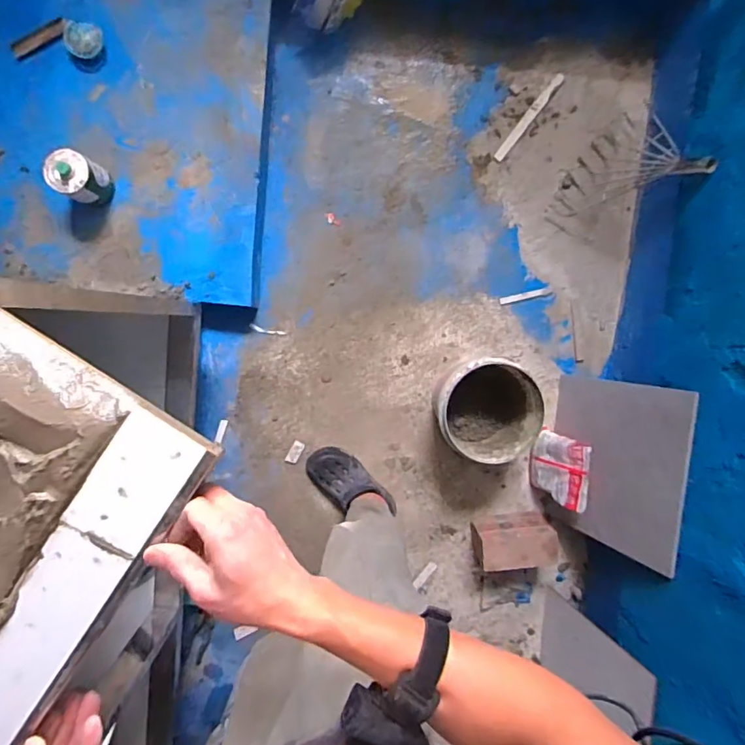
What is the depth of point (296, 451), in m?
1.32
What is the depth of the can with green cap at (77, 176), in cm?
110.5
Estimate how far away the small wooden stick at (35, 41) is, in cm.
110.8
